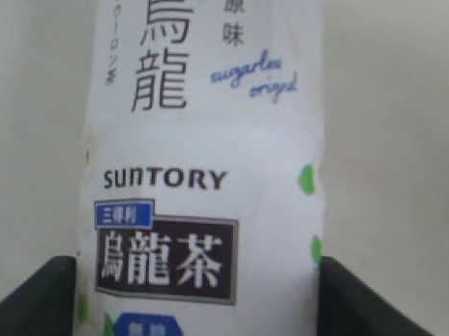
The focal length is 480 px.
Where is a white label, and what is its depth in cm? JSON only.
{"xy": [201, 140], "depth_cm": 9.3}
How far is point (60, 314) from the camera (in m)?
0.10
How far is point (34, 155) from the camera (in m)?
0.16
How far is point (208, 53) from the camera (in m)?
0.10
